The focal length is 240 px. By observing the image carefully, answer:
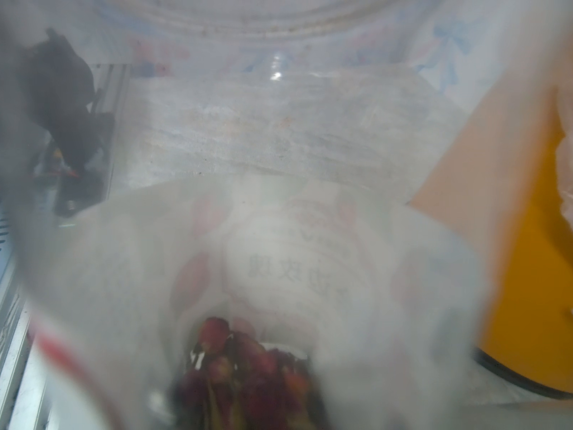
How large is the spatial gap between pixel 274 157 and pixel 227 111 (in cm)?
12.6

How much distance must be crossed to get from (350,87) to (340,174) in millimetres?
224

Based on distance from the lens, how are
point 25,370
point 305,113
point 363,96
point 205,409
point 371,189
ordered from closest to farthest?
1. point 205,409
2. point 25,370
3. point 371,189
4. point 305,113
5. point 363,96

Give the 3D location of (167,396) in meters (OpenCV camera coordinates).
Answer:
(-0.034, 0.048, 0.064)

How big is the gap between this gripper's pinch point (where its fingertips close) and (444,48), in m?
0.671

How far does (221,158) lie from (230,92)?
15.2 centimetres

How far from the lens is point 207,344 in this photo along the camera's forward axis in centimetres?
8.1

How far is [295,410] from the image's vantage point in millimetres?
69

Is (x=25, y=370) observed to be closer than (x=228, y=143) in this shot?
Yes

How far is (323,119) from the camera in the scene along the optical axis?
0.434 metres

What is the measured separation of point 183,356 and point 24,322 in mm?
279

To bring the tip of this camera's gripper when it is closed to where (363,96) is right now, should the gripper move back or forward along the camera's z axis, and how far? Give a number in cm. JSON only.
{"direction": "forward", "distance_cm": 39.2}

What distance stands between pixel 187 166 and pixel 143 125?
138 mm

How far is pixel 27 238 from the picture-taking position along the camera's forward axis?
0.798ft

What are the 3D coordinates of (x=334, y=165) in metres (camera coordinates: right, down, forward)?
(0.069, -0.070, 0.379)

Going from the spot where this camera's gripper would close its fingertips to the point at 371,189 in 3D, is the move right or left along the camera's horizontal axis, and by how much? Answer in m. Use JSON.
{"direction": "right", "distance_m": 0.128}

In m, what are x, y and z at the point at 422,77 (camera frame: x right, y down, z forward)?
(0.284, -0.274, 0.561)

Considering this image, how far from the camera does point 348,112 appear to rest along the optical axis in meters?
0.452

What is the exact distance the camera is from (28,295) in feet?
0.714

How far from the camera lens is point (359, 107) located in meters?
0.466

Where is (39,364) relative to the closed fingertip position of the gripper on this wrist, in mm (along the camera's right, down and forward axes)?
(-218, 81, 101)

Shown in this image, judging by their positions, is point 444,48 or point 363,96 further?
point 444,48

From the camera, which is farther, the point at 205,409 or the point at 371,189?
the point at 371,189

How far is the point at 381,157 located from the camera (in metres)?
0.400

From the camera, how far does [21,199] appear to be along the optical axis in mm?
258

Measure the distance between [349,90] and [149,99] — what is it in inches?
15.05

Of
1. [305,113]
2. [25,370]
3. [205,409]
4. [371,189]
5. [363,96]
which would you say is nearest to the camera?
[205,409]
